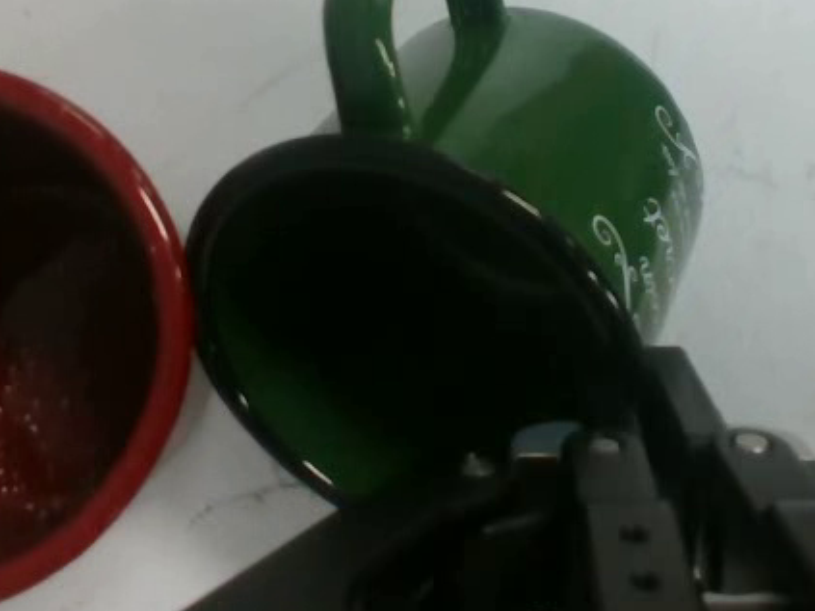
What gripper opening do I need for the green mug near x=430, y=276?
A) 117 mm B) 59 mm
B) 59 mm
